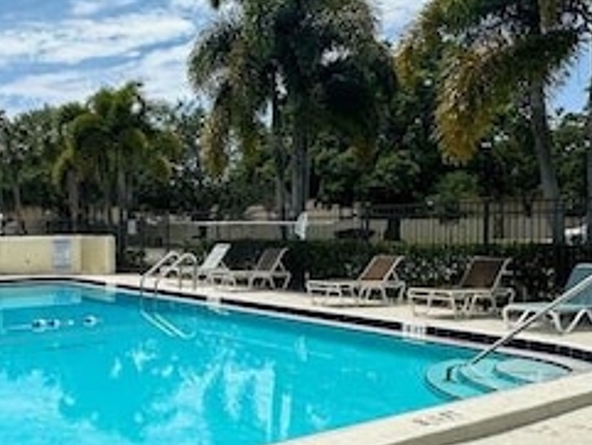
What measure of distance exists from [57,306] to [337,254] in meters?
5.82

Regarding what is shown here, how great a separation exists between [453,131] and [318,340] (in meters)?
4.20

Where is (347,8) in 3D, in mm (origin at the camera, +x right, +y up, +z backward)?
(969, 4599, -17862)

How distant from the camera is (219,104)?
18.4 metres

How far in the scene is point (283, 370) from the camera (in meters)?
9.25

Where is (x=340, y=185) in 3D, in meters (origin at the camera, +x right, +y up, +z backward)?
(1.90, 1.72, -39.41)

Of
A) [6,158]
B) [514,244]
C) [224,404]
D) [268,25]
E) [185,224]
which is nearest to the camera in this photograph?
[224,404]

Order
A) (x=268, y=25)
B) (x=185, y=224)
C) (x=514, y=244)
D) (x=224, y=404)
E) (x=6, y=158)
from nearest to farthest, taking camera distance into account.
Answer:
(x=224, y=404) → (x=514, y=244) → (x=268, y=25) → (x=185, y=224) → (x=6, y=158)

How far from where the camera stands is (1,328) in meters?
11.9

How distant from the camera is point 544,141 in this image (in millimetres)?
14437

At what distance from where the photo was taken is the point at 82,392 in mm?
7798

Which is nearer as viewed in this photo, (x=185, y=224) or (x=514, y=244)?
(x=514, y=244)

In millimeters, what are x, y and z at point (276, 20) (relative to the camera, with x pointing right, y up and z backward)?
(-553, 4390, -17706)

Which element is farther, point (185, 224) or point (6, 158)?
point (6, 158)

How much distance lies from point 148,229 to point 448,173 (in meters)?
18.6

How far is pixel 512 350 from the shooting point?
31.4ft

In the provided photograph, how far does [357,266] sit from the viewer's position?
15.9 metres

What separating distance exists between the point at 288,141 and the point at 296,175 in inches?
59.3

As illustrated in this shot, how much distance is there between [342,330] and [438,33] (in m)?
5.55

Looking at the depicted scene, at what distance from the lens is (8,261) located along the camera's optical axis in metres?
20.3

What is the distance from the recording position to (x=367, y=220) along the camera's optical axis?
16391 millimetres

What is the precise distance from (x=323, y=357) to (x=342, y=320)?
199cm

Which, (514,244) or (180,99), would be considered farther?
(180,99)
